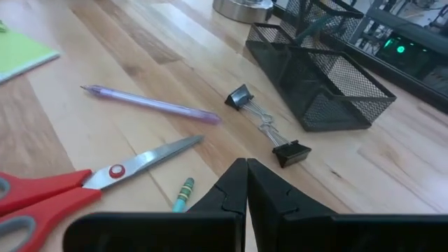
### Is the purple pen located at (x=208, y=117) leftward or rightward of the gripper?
left

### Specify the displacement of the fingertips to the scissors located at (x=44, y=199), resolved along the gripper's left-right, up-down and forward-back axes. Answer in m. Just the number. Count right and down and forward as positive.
(-0.127, 0.039, 0.024)

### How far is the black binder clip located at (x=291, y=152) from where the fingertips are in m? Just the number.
0.120

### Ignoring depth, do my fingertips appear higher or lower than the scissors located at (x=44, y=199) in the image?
higher

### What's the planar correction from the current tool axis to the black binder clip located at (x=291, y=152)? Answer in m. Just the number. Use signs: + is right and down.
(0.053, 0.043)

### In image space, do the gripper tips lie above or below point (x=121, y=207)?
above

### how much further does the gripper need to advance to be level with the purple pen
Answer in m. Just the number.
0.126

